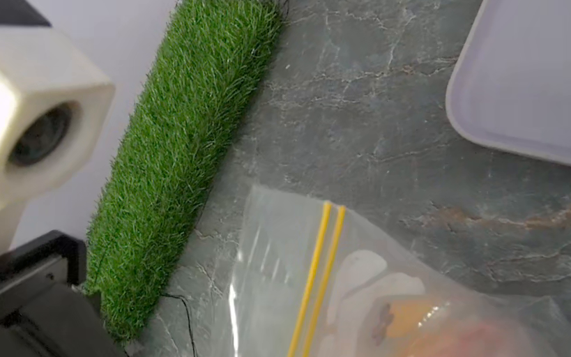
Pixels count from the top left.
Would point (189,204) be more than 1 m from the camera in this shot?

no

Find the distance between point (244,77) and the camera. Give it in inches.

17.6 in

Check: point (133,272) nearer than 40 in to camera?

yes

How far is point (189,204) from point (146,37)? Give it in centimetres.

29.9 cm

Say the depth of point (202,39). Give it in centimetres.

48.4 cm

